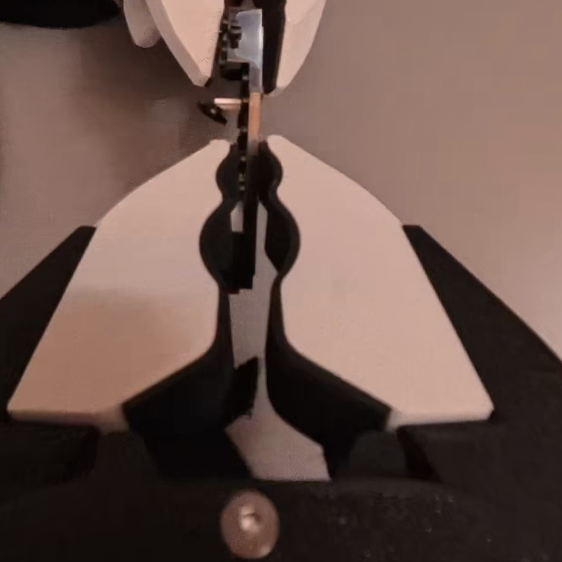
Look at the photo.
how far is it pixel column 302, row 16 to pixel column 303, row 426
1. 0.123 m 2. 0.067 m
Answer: 1. 0.123 m
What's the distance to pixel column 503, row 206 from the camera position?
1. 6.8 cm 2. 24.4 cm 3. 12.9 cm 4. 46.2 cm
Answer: 2. 24.4 cm
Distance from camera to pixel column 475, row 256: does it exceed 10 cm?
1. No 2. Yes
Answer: 2. Yes
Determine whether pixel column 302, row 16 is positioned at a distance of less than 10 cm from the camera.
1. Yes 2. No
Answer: 2. No
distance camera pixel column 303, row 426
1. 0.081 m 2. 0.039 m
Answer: 1. 0.081 m
